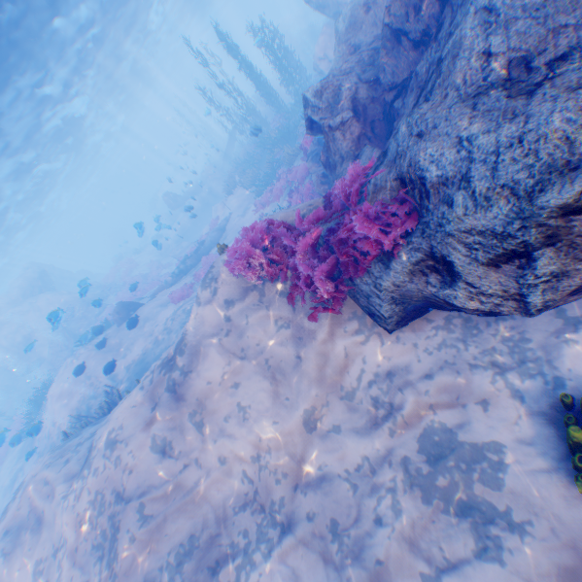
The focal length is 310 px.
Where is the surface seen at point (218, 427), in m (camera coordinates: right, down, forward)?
(-1.40, 2.64, 5.94)

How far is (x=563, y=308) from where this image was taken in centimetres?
454

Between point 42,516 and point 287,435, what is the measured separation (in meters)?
7.03

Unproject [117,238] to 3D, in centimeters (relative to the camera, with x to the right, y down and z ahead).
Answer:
(-2961, -889, 5261)

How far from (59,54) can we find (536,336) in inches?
1001

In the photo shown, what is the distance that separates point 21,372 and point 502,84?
3633cm

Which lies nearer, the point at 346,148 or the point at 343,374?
the point at 343,374

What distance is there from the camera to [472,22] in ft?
14.9

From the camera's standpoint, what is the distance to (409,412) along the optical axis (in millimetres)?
4760

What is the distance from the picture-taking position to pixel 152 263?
105 feet

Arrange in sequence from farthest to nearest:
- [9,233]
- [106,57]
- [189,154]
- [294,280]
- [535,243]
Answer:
[189,154] > [9,233] > [106,57] > [294,280] > [535,243]

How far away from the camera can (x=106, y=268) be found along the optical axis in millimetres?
67765

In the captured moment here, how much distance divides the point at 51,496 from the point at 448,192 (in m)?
10.7

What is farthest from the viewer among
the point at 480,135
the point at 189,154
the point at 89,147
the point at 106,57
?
the point at 189,154

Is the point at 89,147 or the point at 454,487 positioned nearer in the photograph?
the point at 454,487

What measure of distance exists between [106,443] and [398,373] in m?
6.37

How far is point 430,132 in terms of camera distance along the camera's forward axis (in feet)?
14.8

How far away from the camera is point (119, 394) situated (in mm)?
11271

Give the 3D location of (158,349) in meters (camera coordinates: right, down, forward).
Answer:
(-6.08, 2.69, 14.18)

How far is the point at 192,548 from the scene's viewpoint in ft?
17.0

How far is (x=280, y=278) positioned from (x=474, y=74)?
429 cm

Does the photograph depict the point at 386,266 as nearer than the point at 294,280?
Yes

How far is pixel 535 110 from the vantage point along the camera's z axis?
343cm
